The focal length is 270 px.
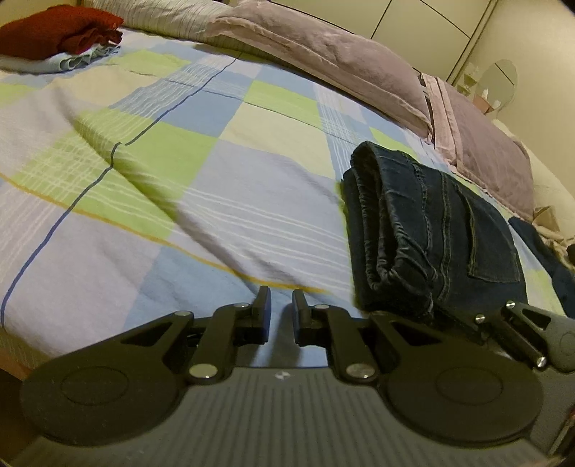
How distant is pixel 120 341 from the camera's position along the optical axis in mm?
66

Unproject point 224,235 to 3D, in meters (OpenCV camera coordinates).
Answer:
(-0.040, 0.003, 0.185)

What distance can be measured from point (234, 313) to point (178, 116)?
0.280m

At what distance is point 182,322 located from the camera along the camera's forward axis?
0.083 m

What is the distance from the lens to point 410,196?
22.3 centimetres

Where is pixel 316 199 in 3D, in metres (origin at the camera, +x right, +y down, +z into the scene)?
(0.034, -0.032, 0.266)

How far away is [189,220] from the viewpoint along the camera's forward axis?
18.0cm

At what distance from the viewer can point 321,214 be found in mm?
253

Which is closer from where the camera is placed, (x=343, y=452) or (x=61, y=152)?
(x=343, y=452)

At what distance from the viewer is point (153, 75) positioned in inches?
14.56

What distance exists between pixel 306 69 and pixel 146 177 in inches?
25.28

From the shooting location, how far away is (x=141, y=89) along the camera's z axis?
1.021ft

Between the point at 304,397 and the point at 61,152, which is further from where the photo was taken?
the point at 61,152

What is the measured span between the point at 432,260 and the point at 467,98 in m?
1.055

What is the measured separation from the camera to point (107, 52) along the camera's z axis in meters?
0.380

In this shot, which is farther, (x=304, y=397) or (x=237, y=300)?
(x=237, y=300)

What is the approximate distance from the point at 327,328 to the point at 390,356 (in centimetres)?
2.8

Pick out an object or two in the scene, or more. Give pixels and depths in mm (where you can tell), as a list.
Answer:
- red garment (54, 30)
- checked bedspread (179, 200): 187 mm
